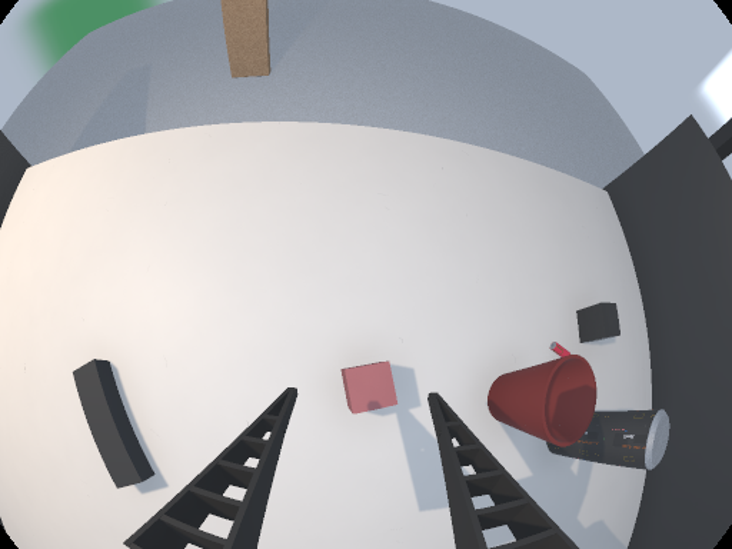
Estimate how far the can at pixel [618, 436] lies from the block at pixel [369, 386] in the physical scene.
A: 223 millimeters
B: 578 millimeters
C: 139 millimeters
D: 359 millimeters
A
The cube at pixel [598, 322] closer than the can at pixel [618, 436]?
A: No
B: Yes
A
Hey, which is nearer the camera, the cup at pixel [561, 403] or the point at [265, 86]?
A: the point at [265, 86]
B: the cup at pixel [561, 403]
B
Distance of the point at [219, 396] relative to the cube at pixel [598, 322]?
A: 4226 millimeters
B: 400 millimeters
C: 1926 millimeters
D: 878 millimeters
B
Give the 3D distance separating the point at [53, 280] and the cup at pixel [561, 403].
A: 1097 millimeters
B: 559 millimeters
B
